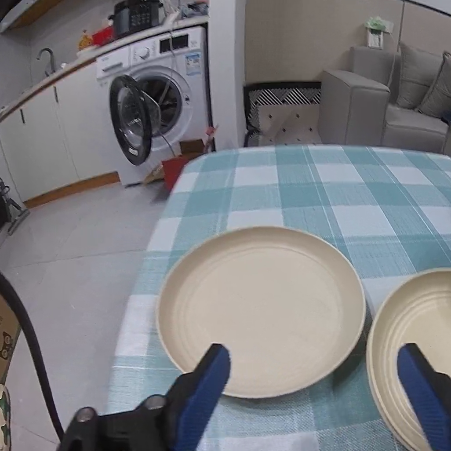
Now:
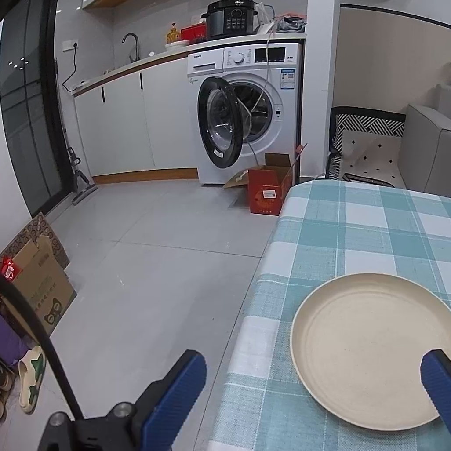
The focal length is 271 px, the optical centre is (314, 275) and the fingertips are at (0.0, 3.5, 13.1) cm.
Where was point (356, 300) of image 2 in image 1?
[234, 260]
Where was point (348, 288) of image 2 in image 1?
[224, 249]
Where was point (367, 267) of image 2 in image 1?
[251, 225]
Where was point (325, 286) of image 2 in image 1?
[196, 251]
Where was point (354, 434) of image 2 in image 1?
[233, 407]
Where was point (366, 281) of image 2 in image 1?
[244, 238]
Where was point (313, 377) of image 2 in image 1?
[187, 349]
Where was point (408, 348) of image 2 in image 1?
[292, 299]
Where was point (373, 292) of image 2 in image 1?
[253, 248]
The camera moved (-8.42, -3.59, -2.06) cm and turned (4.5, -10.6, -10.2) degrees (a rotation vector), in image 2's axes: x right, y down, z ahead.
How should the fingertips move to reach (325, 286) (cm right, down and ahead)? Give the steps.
In image 1: (196, 251)
Lens distortion: too large to triangulate
Depth: about 31.6 cm
Right of the camera = (x - centre x) * depth / focal length = (325 - 314) * 31.6 / 271 = 1.3 cm
Down from the camera = (y - centre y) * depth / focal length = (286 - 275) * 31.6 / 271 = 1.3 cm
From the fingertips = (right, down, depth) - fingertips = (1.3, 1.3, 31.6) - (0.0, 3.5, 13.1) = (1.3, -2.2, 18.5) cm
Between the fingers? no
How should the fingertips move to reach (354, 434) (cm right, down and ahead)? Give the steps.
In image 1: (233, 407)
Lens distortion: too large to triangulate
Depth: about 21.7 cm
Right of the camera: about 3.7 cm
Down from the camera: about 14.8 cm
From the fingertips = (right, down, depth) - fingertips = (3.7, 14.8, 21.7) - (0.0, 3.5, 13.1) = (3.7, 11.3, 8.6) cm
Between the fingers? no
